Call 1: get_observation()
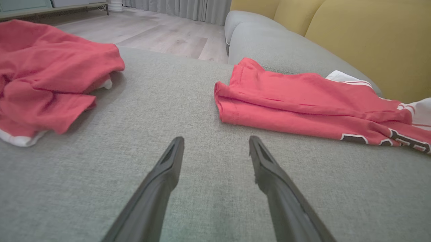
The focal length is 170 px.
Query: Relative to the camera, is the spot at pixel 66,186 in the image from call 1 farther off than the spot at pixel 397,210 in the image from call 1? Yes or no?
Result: No.
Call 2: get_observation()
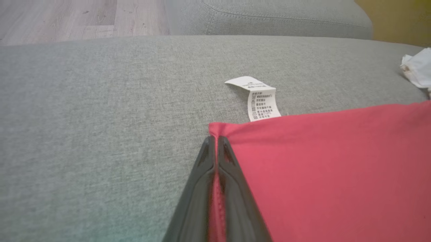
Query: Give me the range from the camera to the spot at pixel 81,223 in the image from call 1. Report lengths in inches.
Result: It's roughly 4.1 inches from the lens.
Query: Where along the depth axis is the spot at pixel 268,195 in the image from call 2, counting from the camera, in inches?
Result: Depth: 3.8 inches.
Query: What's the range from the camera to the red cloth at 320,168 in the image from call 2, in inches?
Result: 4.3 inches from the camera.
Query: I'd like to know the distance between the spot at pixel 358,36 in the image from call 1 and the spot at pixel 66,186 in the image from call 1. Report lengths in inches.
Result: Looks like 48.9 inches.
